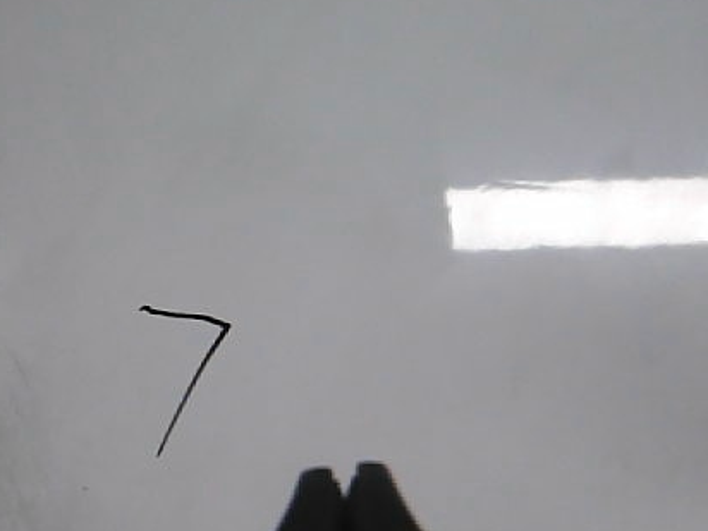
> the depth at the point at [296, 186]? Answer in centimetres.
about 42.2 centimetres
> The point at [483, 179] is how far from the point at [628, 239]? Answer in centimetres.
about 7.1 centimetres
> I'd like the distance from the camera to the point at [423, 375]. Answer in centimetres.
about 36.2 centimetres
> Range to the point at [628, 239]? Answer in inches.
about 14.3 inches
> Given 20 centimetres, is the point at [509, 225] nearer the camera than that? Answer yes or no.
no
